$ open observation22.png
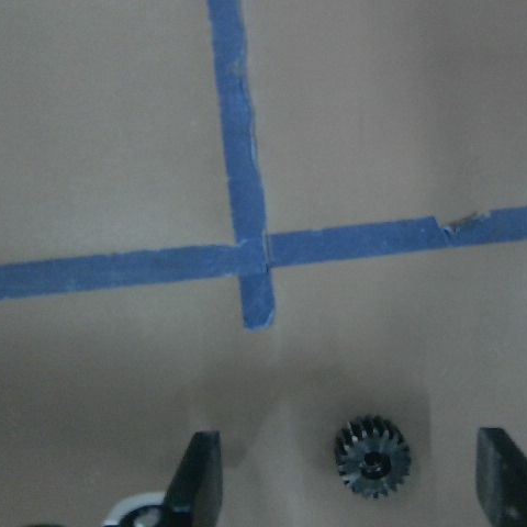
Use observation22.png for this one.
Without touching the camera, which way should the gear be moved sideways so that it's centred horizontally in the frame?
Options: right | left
left

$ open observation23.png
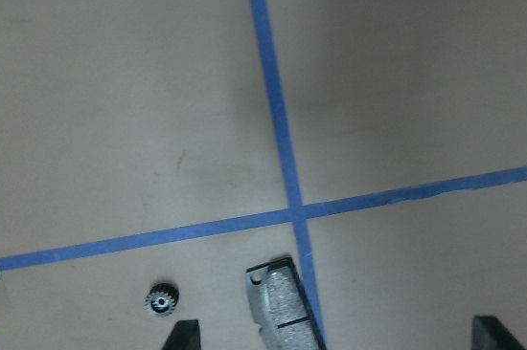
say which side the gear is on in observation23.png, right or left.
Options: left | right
left

